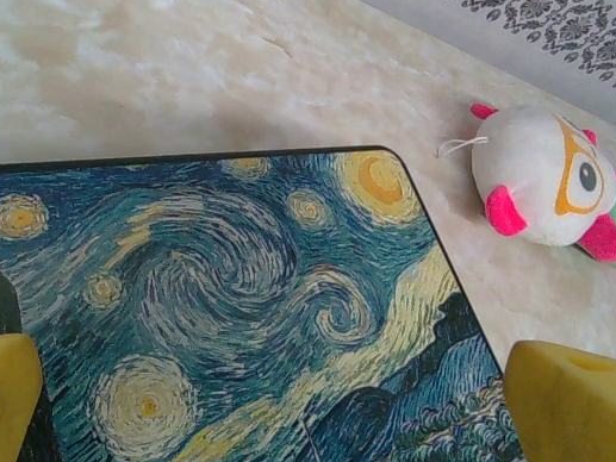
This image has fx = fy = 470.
<question>How far to go forward till I'm level with the starry-night tin @ (230, 260)? No need to be exact.</question>
<answer>0.08 m along the approach axis.</answer>
<question>Relative to the TCP, is the starry-night tin @ (230, 260) off to the right? Write 1 for yes and 0 for no.</question>
<answer>0</answer>
